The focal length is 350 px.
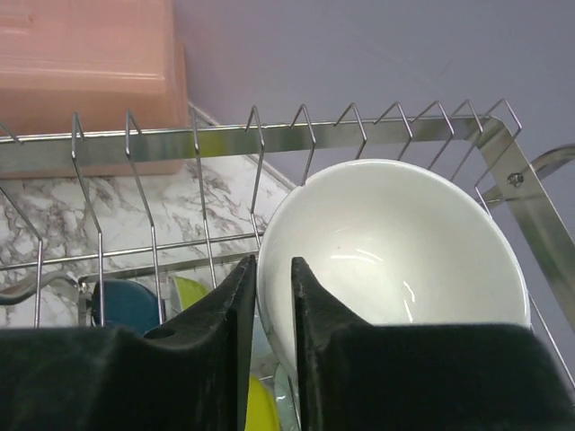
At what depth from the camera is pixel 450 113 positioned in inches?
14.94

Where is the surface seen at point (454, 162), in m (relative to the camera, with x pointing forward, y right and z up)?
(0.416, 0.195, 0.067)

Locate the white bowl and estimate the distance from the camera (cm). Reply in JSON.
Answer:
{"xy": [395, 241], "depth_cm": 19.4}

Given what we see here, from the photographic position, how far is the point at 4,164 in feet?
0.596

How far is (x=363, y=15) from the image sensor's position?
368 millimetres

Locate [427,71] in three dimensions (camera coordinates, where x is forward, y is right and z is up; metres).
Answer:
(0.366, 0.143, 0.154)

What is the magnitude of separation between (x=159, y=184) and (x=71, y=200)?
0.133 m

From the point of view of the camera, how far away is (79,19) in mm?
431

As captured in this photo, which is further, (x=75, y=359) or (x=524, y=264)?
(x=524, y=264)

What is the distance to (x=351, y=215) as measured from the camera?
7.37 inches

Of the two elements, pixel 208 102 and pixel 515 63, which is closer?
pixel 515 63

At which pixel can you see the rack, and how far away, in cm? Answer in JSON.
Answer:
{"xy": [296, 137], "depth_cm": 22.3}

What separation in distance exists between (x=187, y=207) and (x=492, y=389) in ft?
1.906

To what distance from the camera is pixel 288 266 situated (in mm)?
165

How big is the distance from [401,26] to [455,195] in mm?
256

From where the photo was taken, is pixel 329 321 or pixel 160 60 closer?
pixel 329 321

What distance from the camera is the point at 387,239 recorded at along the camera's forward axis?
0.195m

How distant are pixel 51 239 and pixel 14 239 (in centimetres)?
4.8

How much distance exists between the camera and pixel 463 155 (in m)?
0.403
